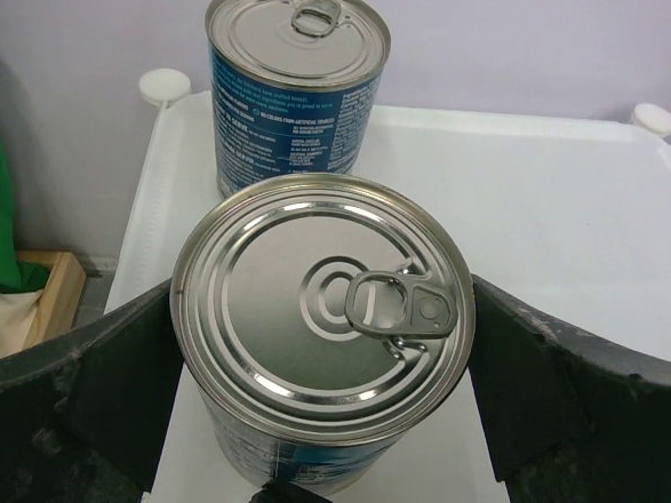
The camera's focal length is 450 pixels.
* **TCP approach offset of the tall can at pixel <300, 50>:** 11.1 cm.
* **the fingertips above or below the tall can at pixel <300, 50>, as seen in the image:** Below.
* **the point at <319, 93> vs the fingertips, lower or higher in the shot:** Higher.
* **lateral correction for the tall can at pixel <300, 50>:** Left.
